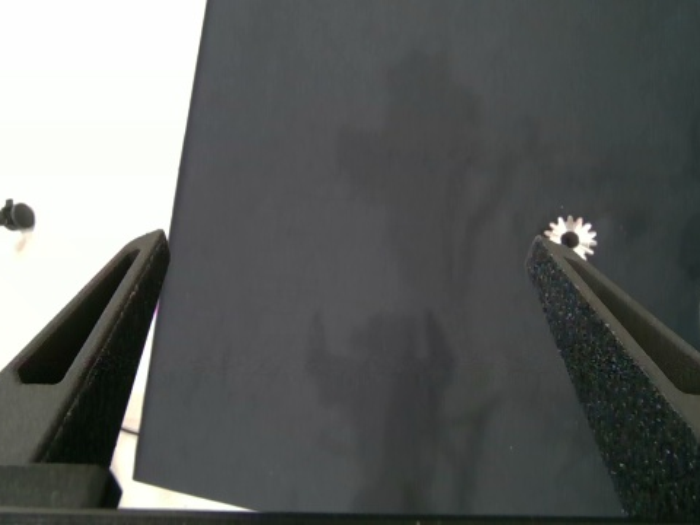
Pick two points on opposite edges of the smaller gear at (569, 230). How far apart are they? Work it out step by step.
Actual size ≈ 3.8 cm
Opposite edges: (555, 222), (595, 245)
Size in pixels = √((595 − 555)² + (245 − 222)²) = 46 px
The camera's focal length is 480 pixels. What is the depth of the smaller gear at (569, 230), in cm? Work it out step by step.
Depth = focal length × actual size / size in pixels = 480 × 3.8 / 46 = 39.7 cm
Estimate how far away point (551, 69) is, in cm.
43.9
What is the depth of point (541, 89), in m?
0.439
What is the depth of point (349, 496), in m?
0.443
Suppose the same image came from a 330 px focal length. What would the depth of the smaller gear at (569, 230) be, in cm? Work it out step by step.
Depth = focal length × actual size / size in pixels = 330 × 3.8 / 46 = 27.3 cm
